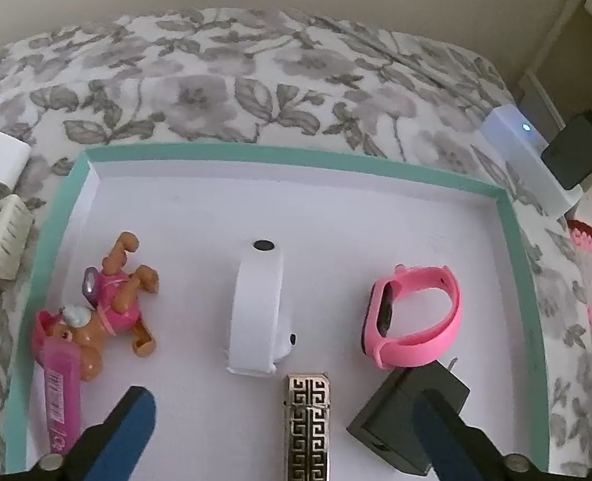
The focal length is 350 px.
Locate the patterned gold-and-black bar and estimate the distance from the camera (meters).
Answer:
(306, 454), 0.135 meters

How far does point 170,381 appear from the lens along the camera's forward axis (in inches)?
6.20

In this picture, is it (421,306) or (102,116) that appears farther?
(102,116)

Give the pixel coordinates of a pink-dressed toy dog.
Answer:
(106, 313)

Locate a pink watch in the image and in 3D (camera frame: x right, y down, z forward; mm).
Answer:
(416, 318), at (71, 44, 191)

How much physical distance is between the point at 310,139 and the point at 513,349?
20.4cm

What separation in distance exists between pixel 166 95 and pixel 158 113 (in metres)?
0.018

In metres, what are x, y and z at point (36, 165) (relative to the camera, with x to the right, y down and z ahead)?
(-0.205, -0.069, 0.219)

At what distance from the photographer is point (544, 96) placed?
1.221ft

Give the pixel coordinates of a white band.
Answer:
(255, 313)

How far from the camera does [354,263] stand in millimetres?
202

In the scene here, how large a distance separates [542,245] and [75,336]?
32.8cm

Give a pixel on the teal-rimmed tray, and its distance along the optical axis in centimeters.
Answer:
(292, 160), 21.1 centimeters

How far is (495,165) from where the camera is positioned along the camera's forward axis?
10.72 inches

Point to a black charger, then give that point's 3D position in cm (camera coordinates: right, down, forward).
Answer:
(394, 425), at (4.5, 8.0, 13.3)

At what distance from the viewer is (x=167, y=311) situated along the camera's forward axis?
6.90 inches

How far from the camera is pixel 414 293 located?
0.651 ft

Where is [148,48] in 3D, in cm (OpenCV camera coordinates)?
(-14.8, -20.7, 30.1)

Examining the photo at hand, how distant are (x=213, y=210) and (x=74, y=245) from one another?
0.092 m

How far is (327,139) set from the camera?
254 millimetres

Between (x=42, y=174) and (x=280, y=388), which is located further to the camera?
(x=42, y=174)

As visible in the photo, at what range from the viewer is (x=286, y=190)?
0.221 m

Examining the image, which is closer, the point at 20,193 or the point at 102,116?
the point at 20,193
